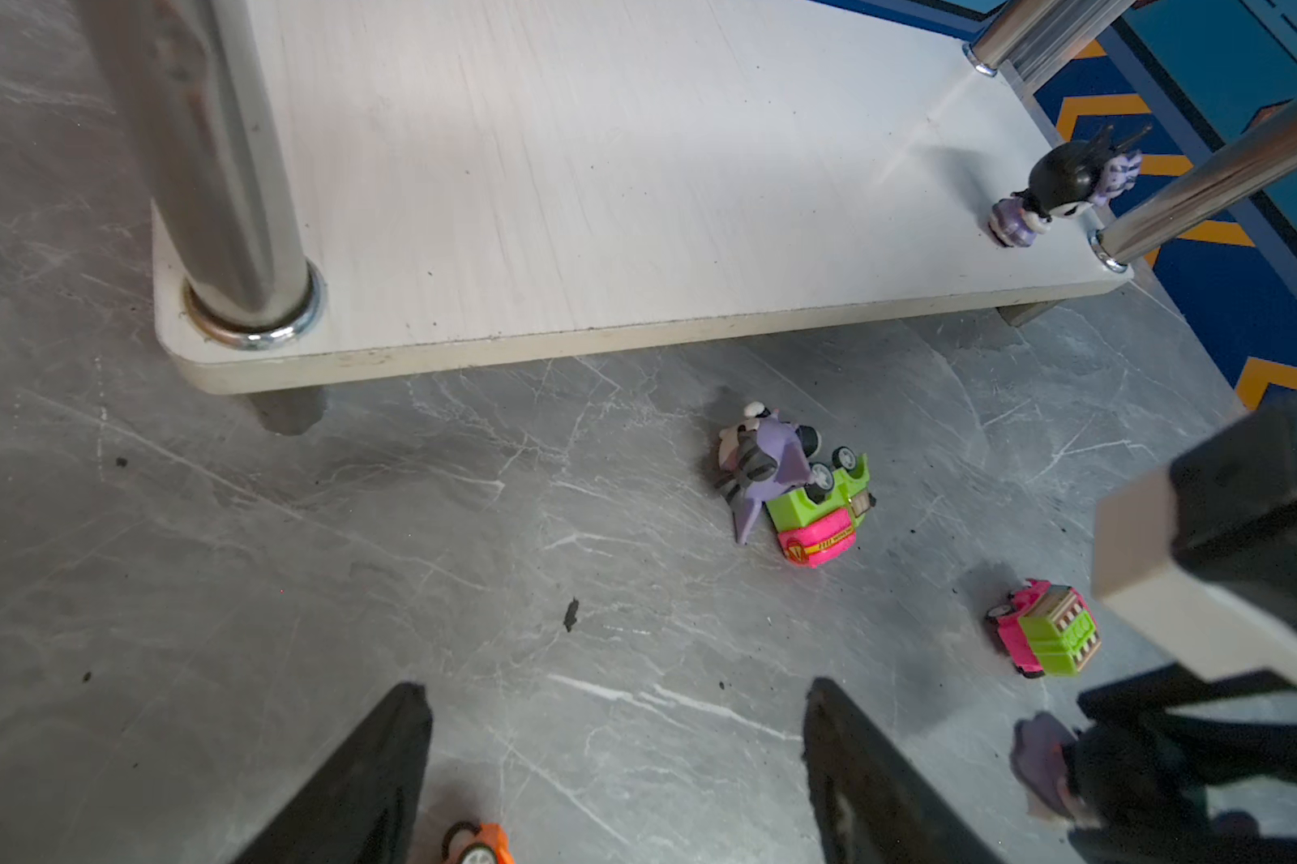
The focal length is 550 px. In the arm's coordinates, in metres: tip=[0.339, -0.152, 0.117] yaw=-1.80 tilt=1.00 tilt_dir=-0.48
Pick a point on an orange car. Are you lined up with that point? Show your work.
Orange car: at (477, 862)
Going straight down, the gripper lands at: (494, 713)
Offset right in the picture ≈ -0.007 m
Offset up in the picture ≈ -0.031 m
Picture right, in the arm's axes = (cos(yaw), sin(yaw)) = (cos(-1.80), sin(-1.80)) = (-0.227, -0.974)
Picture up, in the arm's axes = (-sin(yaw), cos(yaw)) = (0.974, -0.227)
Move = offset right × picture right + offset up × picture up = -0.007 × (-0.227, -0.974) + (-0.031) × (0.974, -0.227) = (-0.029, 0.014) m
Goal = tip + move = (0.339, -0.152) + (-0.029, 0.014) = (0.310, -0.138) m
Length of the move = √((-0.029)² + 0.014²) = 0.032 m
Lined up (within 0.02 m)? 0.032 ≥ 0.02, so no
